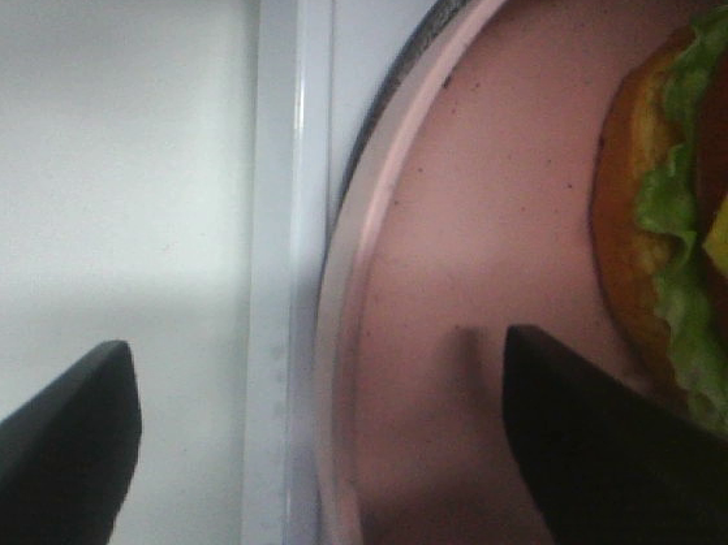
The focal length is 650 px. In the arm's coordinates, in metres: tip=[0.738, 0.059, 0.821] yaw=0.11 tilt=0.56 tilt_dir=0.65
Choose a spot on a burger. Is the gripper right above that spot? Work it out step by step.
Burger: pixel (663, 219)
Spot straight below the gripper: (312, 378)
Error right in the image: about 0.063 m
Error up in the image: about 0.029 m
Image right, in the arm's axes = (cos(yaw), sin(yaw)) = (cos(0.11), sin(0.11)) = (0.994, 0.110)
Image up, in the arm's axes = (-sin(yaw), cos(yaw)) = (-0.110, 0.994)
Move = error right * image right + error up * image up = 0.063 * (0.994, 0.110) + 0.029 * (-0.110, 0.994) = (0.059, 0.036) m
New position = tip + move = (0.738, 0.059) + (0.059, 0.036) = (0.797, 0.095) m
Length of the move = sqrt(0.059^2 + 0.036^2) = 0.069 m
Lined up (within 0.02 m)? 0.069 >= 0.02, so no
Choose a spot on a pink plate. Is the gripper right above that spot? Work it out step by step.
Pink plate: pixel (481, 246)
Spot straight below the gripper: (312, 378)
Error right in the image: about 0.047 m
Error up in the image: about 0.021 m
Image right, in the arm's axes = (cos(yaw), sin(yaw)) = (cos(0.11), sin(0.11)) = (0.994, 0.110)
Image up, in the arm's axes = (-sin(yaw), cos(yaw)) = (-0.110, 0.994)
Move = error right * image right + error up * image up = 0.047 * (0.994, 0.110) + 0.021 * (-0.110, 0.994) = (0.044, 0.026) m
New position = tip + move = (0.738, 0.059) + (0.044, 0.026) = (0.782, 0.085) m
Length of the move = sqrt(0.044^2 + 0.026^2) = 0.051 m
Lined up (within 0.02 m)? 0.051 >= 0.02, so no
